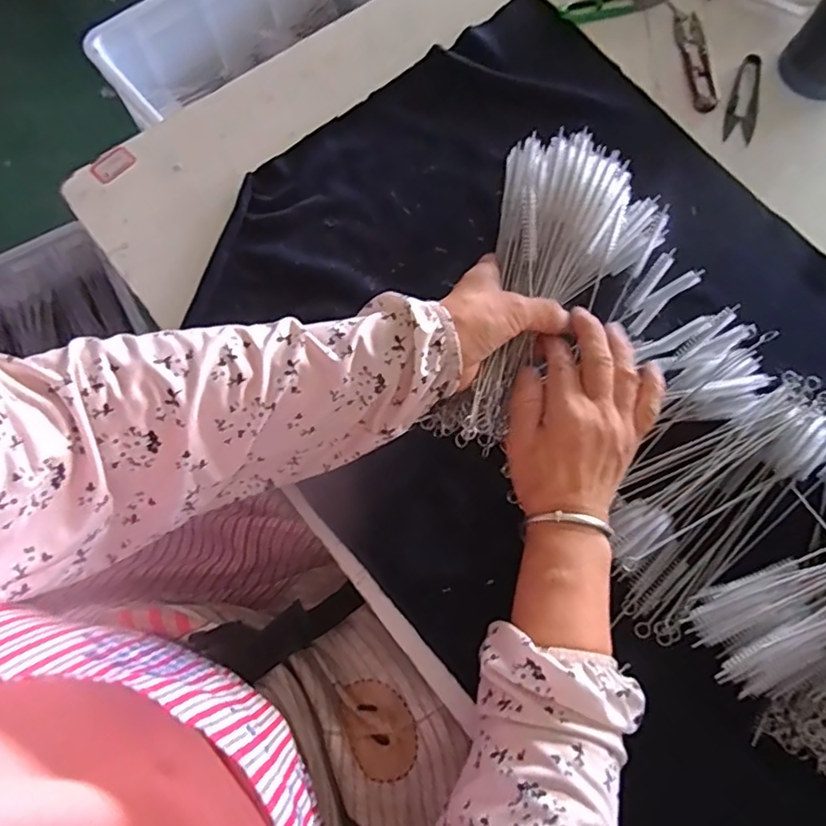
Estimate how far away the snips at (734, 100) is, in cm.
55.5
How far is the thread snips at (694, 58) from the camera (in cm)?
57.2
